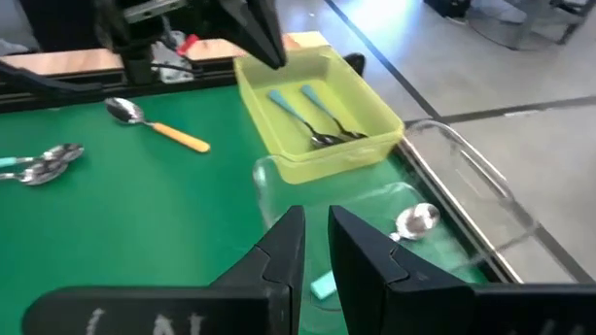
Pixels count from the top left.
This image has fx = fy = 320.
**Determine the distance from the spot at <429, 111> to the spot at <456, 32>. In meters, please. No need to be exact. Tell me briefly.**
1.3 m or so.

**What's the distance to the spot at <502, 57> from the camera position in meters? No need to be exact. Tell me briefly.**
Roughly 2.5 m.

**Work out how much farther the spot at <456, 32> lies from the camera than the spot at <493, 107> does. In meters, please. No need to be exact. Tell me briefly.**
0.7 m more distance.

**Please determine whether the spot at <454, 14> is closer to the camera than the spot at <429, 111>.**
no

**Tell me the distance from the camera to the spot at <182, 147>. In meters, please. No need to be exact. Answer in a sentence.**
It's roughly 0.5 m from the lens.

**please estimate depth for the spot at <58, 273>
In meters, please. No need to be exact. Answer in a sentence.**
It's roughly 0.3 m from the lens.

